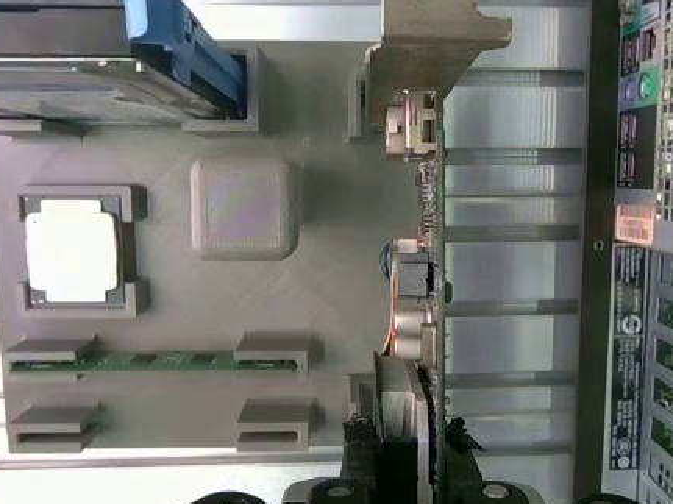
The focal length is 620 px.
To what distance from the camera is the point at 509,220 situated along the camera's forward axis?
0.319m

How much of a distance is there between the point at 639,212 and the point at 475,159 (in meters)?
0.085

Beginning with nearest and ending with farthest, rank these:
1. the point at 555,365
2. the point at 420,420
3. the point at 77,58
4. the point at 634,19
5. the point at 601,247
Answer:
1. the point at 420,420
2. the point at 77,58
3. the point at 634,19
4. the point at 601,247
5. the point at 555,365

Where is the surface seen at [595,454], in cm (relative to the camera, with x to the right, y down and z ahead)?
(13.7, 10.8, 31.5)

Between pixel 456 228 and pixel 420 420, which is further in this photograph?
pixel 456 228

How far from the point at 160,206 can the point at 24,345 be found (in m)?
0.094

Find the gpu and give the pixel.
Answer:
(416, 264)

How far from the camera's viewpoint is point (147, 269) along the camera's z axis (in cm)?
31.8

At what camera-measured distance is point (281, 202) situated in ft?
0.568

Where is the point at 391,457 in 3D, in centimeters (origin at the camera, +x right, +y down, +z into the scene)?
(1.2, 4.4, 13.0)

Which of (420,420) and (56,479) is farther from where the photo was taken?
(56,479)

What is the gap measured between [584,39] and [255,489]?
11.63 inches

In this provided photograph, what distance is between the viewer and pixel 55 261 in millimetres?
302

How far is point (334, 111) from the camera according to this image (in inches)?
12.17

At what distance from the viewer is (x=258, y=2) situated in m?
0.310

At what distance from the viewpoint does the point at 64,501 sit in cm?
34.3

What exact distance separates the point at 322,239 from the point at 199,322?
0.076 m

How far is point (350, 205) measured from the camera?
0.314 meters
